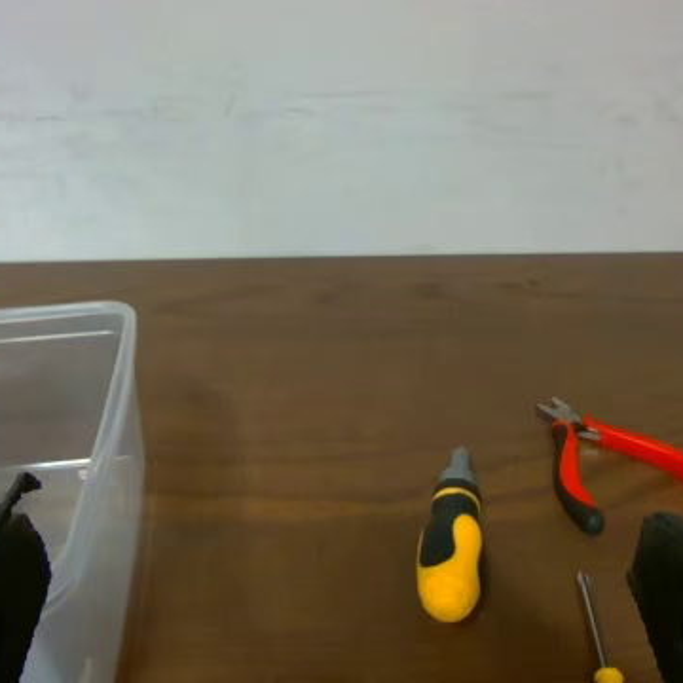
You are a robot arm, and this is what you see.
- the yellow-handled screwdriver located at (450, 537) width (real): 26 millimetres
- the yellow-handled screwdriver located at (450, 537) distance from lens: 273 millimetres
